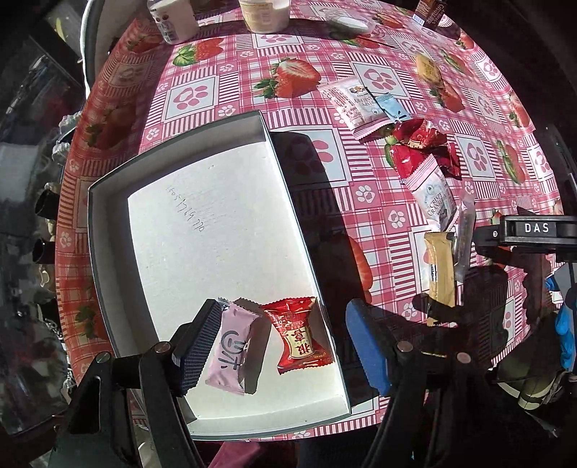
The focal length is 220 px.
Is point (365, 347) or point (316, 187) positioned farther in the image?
point (316, 187)

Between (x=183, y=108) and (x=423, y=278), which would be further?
(x=183, y=108)

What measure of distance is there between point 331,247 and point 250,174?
102mm

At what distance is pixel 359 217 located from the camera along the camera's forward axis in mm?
200

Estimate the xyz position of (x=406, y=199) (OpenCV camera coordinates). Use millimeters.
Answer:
(127, -47, 201)

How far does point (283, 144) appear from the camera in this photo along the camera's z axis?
207 mm

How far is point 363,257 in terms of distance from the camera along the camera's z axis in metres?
0.196

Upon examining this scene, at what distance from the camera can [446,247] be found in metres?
0.177

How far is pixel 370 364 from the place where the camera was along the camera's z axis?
0.244 ft

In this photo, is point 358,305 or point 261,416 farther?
point 261,416

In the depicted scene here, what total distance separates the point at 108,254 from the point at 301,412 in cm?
25.8

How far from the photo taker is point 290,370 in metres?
0.170

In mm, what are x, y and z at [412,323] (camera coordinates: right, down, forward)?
(131, 80, 188)

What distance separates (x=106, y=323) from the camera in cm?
15.9

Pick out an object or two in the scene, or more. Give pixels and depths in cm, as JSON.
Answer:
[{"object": "pink snack packet", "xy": [230, 354], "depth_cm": 17.1}, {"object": "red snack packet", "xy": [299, 334], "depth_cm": 16.2}, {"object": "shallow white box", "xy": [108, 252], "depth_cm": 18.8}]

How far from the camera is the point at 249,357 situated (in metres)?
0.186

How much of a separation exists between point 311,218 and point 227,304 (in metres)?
0.107

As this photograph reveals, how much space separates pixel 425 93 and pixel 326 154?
209 mm
